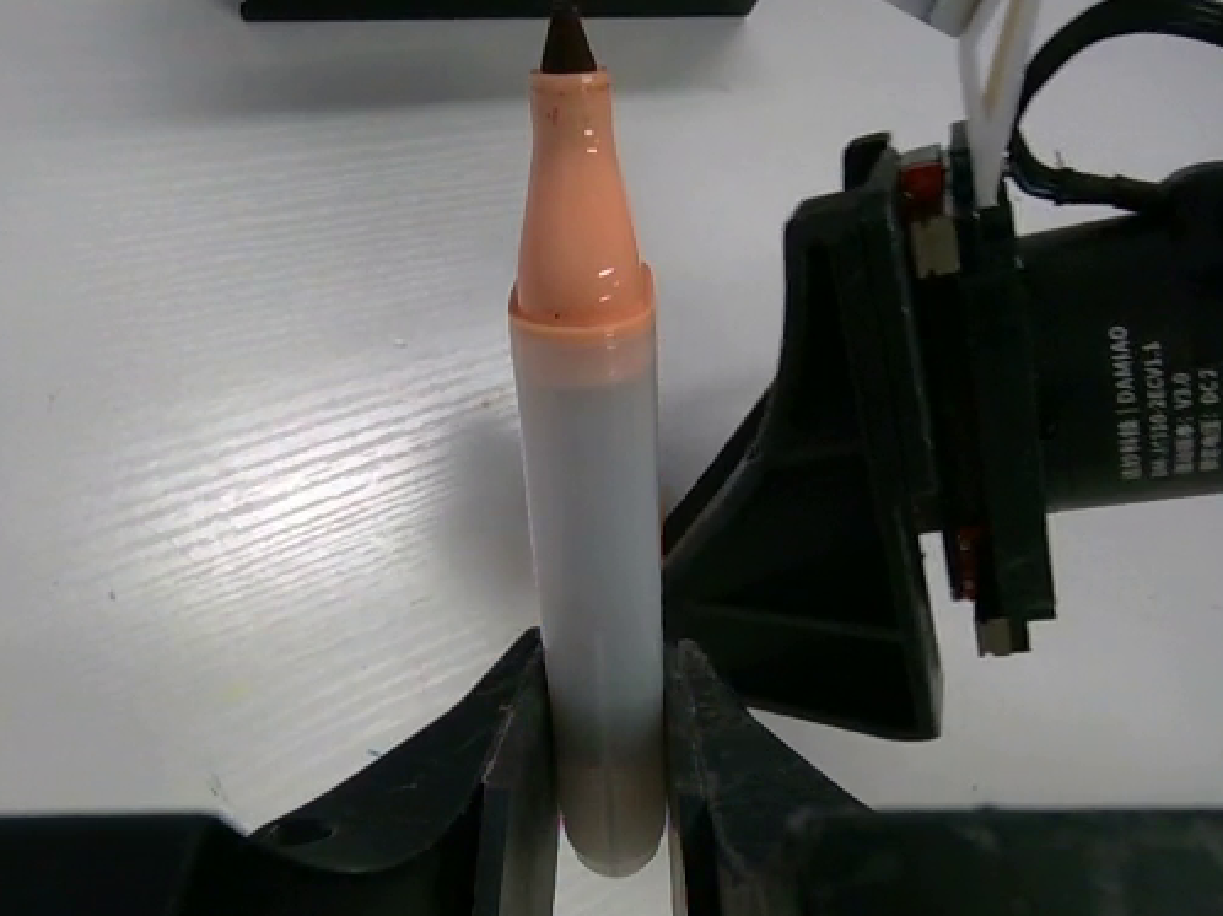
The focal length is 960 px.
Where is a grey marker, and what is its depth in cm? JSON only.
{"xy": [590, 512], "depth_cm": 10.0}
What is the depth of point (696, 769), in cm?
9.2
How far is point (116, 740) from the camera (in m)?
0.203
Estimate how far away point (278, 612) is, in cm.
22.5
